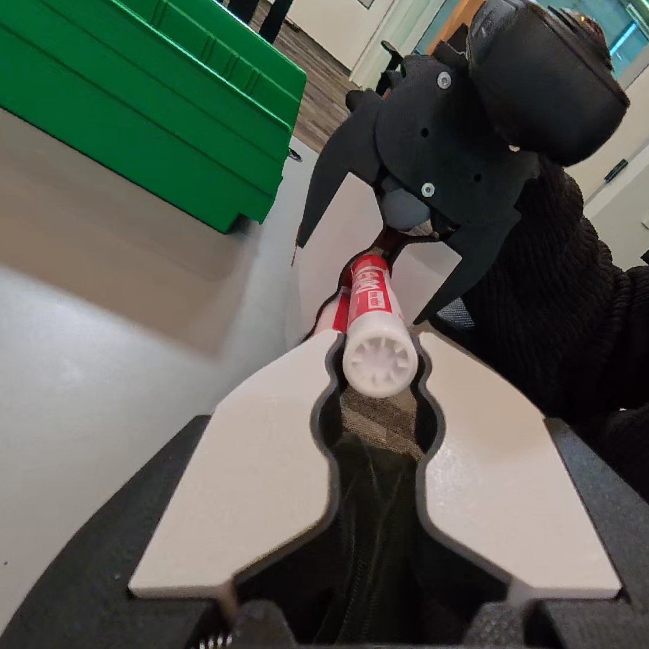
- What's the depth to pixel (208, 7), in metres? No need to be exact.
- Roughly 0.48 metres.
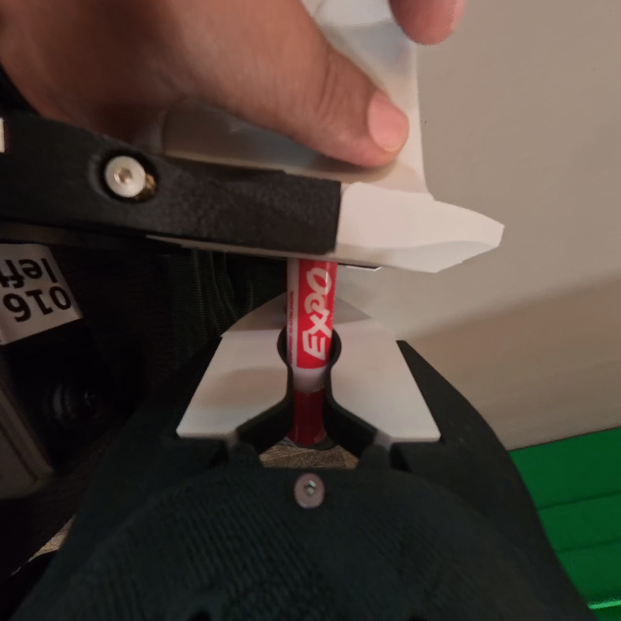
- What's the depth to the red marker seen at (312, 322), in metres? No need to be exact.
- Roughly 0.09 metres.
